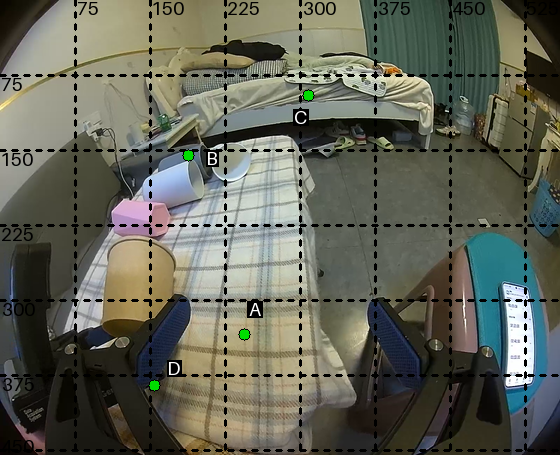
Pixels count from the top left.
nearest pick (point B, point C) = point B
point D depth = 149mm
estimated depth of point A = 187mm
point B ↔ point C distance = 1260mm
